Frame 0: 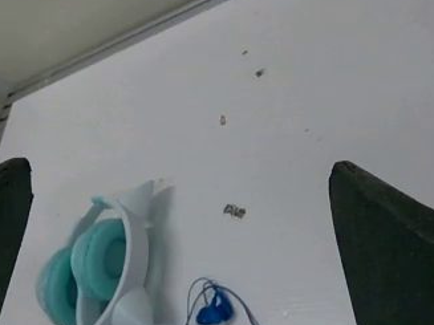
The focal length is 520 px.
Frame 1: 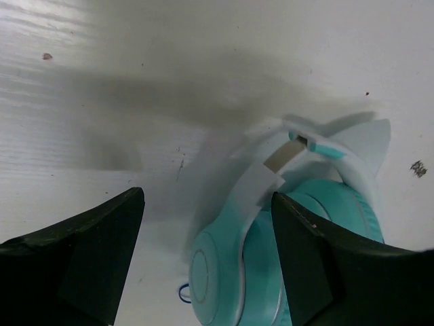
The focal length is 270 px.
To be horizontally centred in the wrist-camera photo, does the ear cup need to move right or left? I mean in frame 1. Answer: Left.
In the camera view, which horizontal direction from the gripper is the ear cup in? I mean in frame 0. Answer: Left.
